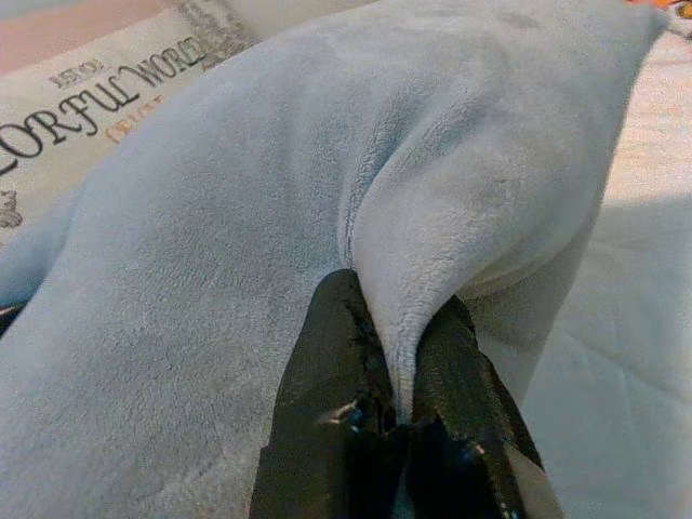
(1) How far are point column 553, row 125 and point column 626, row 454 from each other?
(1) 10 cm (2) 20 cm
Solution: 2
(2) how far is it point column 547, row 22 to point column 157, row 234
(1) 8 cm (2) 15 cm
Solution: 2
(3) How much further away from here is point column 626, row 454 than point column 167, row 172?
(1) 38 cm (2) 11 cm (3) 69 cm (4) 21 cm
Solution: 2
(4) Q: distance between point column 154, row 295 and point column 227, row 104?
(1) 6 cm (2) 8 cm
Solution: 1
